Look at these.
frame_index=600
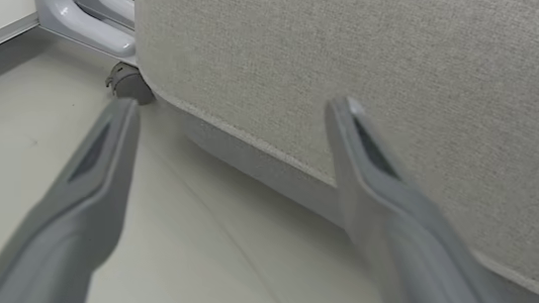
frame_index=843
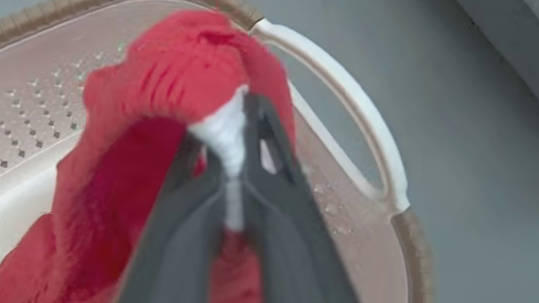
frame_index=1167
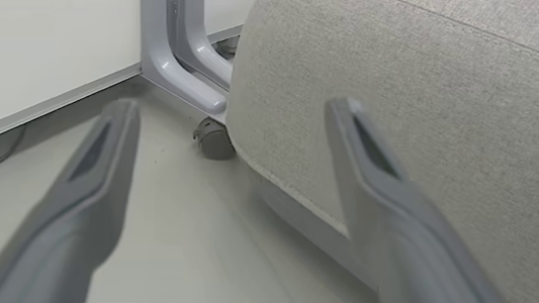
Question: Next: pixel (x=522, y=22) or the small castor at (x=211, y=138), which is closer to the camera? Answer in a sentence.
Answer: Pixel (x=522, y=22) is nearer the lens.

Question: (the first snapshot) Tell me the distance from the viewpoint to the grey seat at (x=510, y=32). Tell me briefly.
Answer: Close to 28 cm.

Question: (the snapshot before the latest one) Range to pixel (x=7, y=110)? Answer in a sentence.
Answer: I'd say 27 cm.

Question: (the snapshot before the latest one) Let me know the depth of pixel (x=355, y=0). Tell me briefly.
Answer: Looks like 45 cm.

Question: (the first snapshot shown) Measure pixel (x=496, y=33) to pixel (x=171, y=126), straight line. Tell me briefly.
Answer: About 42 cm, straight-line.

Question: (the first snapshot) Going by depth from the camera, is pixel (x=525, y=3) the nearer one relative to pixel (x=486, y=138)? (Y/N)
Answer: Y

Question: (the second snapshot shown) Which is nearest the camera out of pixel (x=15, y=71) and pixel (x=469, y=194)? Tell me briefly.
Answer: Looks like pixel (x=15, y=71).

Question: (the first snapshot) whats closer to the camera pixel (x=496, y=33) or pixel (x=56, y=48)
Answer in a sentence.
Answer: That's pixel (x=496, y=33).

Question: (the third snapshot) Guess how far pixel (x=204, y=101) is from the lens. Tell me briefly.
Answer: Depth: 70 cm.

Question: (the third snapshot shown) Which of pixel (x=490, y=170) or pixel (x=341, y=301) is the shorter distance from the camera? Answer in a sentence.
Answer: Pixel (x=490, y=170) is nearer.

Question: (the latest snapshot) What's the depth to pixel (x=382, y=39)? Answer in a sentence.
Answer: The camera is 38 cm from pixel (x=382, y=39).

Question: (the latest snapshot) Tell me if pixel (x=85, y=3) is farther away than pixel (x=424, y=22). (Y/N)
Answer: Y

